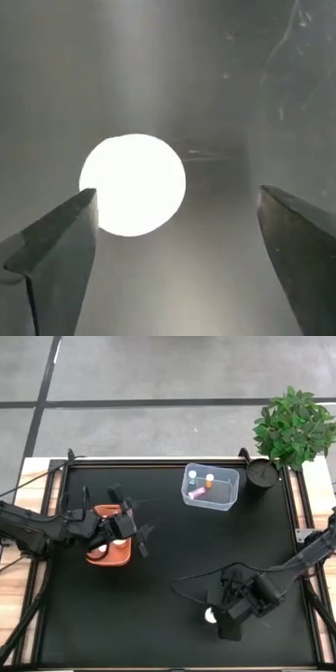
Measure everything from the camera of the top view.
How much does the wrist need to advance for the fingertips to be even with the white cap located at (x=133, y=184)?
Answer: roughly 1.4 in
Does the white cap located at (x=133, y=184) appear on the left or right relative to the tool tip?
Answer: left
